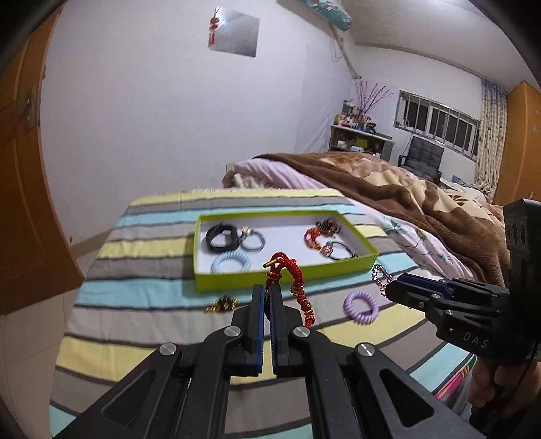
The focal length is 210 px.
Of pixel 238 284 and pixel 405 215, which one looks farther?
pixel 405 215

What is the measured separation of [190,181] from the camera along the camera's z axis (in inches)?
53.47

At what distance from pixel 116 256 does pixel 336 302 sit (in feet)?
1.146

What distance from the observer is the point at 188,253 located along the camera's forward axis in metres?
0.314

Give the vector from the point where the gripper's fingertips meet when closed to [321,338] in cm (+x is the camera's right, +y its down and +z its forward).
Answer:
(2.1, 0.6, -5.7)

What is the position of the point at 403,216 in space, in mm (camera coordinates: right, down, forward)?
(472, -69, 612)

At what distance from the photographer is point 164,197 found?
474 mm

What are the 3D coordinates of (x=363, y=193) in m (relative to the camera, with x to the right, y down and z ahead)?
(0.380, -0.171, 0.757)

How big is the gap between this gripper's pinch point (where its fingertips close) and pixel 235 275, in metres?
0.123

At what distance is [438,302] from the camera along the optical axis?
105 mm

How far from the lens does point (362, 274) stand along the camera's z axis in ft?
1.019

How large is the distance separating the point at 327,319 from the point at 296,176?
1.919 feet

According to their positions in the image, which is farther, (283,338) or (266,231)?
(266,231)

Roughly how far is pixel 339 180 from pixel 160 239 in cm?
69.2

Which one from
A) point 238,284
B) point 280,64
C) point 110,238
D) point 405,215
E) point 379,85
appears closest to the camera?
point 238,284

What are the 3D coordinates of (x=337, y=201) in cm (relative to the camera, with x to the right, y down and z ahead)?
(18.8, -9.4, 53.8)

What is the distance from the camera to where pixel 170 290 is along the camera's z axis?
24.6 cm

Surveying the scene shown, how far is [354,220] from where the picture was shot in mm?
450

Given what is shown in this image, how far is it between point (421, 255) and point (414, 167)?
6.650ft

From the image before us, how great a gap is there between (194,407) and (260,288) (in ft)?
0.257

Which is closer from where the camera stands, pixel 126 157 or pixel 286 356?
pixel 286 356

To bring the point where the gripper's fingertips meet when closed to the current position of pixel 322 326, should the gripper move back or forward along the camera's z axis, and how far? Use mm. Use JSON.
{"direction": "forward", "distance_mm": 95}

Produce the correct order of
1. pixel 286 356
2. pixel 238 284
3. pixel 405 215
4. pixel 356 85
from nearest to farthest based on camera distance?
1. pixel 286 356
2. pixel 238 284
3. pixel 405 215
4. pixel 356 85

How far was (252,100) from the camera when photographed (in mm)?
1347

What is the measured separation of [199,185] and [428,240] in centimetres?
141.0

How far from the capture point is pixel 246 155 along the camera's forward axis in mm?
1598

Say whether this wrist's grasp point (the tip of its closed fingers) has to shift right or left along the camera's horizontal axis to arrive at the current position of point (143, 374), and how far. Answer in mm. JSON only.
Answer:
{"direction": "left", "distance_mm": 42}
